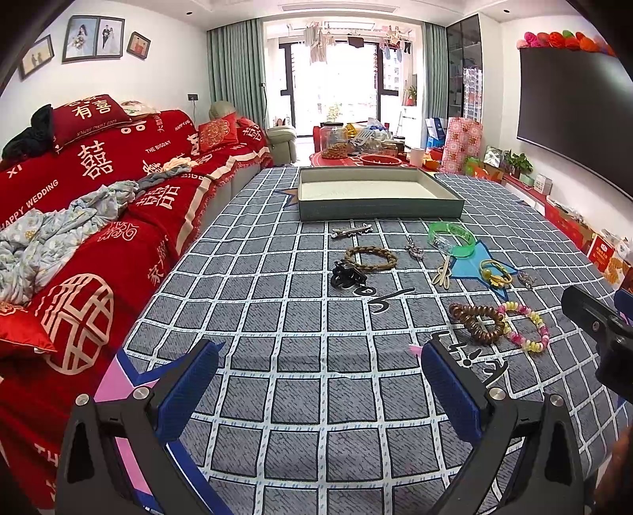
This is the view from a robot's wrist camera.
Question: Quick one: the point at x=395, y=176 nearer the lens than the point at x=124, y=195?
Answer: Yes.

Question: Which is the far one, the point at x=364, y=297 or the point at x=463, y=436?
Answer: point at x=364, y=297

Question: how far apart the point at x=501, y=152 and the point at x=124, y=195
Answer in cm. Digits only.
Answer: 323

